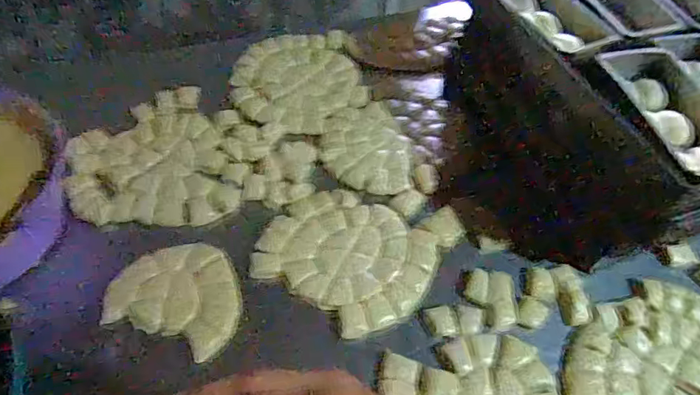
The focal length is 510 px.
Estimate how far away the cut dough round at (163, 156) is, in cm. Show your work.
Endpoints: (66, 189), (240, 189)
Actual size ≈ 25.3 cm
Apparent size = 240 − 66 = 174 px
Distance from the camera = focal length × actual size / apparent size = 510 × 25.3 / 174 = 74.2 cm
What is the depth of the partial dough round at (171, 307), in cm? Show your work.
Endpoints: (102, 302), (242, 302)
Actual size ≈ 17.3 cm
Apparent size = 242 − 102 = 140 px
Distance from the camera = focal length × actual size / apparent size = 510 × 17.3 / 140 = 63.0 cm
